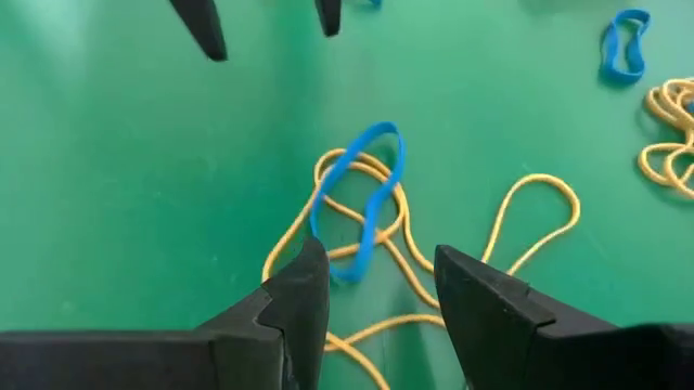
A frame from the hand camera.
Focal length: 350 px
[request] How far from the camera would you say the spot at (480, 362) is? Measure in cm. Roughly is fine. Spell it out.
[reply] Eight centimetres
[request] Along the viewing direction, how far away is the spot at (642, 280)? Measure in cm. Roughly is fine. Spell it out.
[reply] Fourteen centimetres
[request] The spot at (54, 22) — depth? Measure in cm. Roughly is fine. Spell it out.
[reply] Twenty centimetres
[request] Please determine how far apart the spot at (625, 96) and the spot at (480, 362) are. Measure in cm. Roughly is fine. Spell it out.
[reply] Twenty centimetres
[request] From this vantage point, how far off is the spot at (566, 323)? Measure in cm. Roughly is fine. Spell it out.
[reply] Six centimetres
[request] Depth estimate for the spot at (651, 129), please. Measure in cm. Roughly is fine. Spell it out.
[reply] Nineteen centimetres
